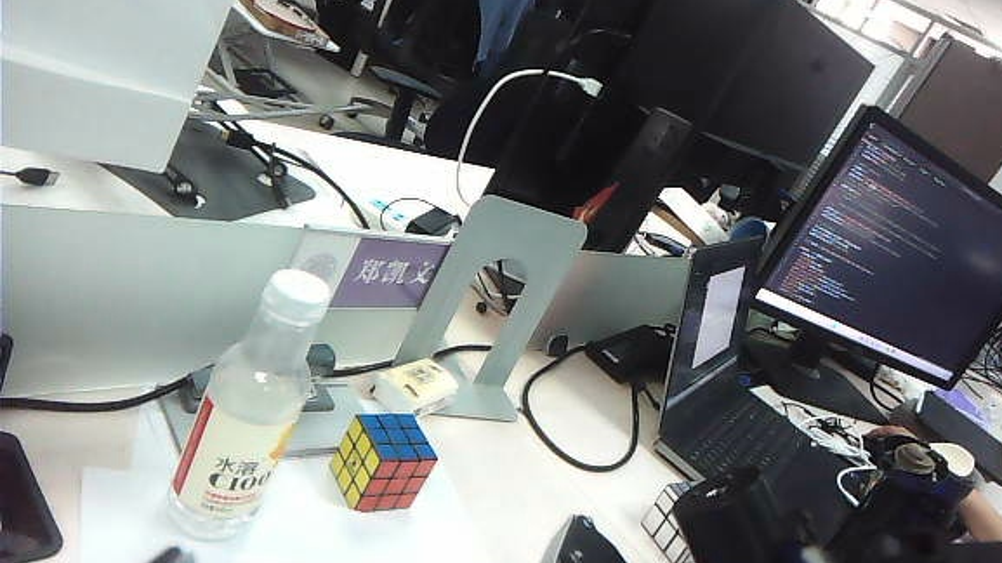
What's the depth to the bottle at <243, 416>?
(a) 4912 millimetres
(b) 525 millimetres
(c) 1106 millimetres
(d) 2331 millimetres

b

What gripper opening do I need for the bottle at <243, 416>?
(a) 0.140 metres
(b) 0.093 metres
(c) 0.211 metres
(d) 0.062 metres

d

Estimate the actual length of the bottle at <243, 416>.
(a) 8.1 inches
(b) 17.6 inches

a

